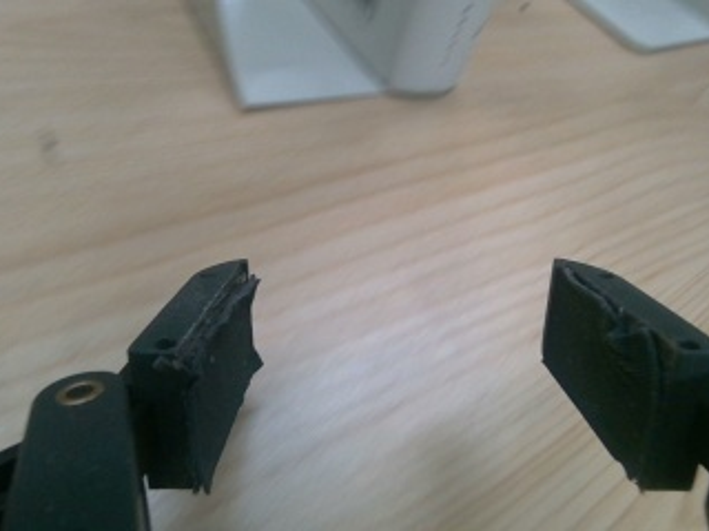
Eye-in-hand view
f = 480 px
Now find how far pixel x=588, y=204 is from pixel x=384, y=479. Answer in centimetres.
13.1 cm.
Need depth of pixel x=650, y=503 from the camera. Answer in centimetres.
12.2 cm.
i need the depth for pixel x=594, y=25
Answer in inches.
10.8 in.
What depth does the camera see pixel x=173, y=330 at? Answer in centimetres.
7.0 cm.
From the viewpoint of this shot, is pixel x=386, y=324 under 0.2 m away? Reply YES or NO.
YES.
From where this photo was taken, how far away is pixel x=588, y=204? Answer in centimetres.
18.4 cm.
